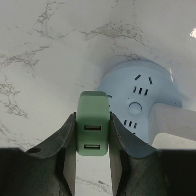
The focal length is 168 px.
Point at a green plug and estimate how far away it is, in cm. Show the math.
Position in the image: (93, 102)
Edges: (92, 91), (92, 155)
Size in the image = 155 - 91 = 64 px
True size ≈ 5.6 cm
Distance = focal length · true size / size in the image = 168 · 5.6 / 64 = 14.7 cm
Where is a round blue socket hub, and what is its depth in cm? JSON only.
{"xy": [140, 93], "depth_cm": 18.5}
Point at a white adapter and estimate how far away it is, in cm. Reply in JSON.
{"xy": [182, 125], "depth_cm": 14.8}
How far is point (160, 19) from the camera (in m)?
0.176
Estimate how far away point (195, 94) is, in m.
0.196
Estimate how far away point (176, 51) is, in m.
0.184
